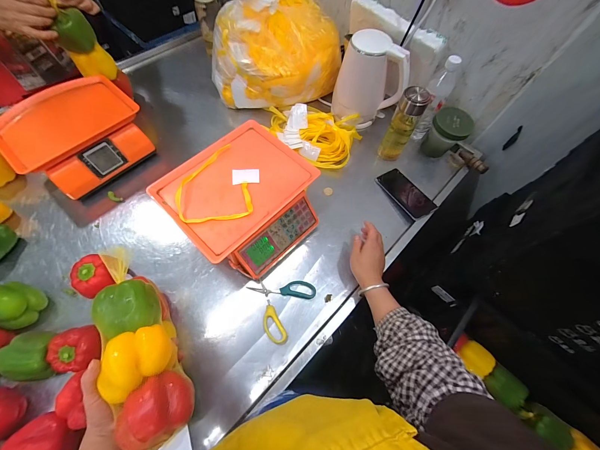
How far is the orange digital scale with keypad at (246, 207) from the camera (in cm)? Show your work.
Edge pixels: (200, 151), (291, 250)
Physical span parallel to the image plane ≈ 31.2 cm
Span in the image = √((291 − 200)² + (250 − 151)²) = 134 px
Focal length ≈ 250 px
Distance = focal length × physical span ÷ span in the image = 250 × 31.2 ÷ 134 = 58.2 cm
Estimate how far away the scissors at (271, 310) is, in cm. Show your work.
Edge pixels: (246, 287), (315, 287)
Physical span parallel to the image plane ≈ 14.8 cm
Span in the image = 315 − 246 = 69 px
Distance = focal length × physical span ÷ span in the image = 250 × 14.8 ÷ 69 = 53.6 cm
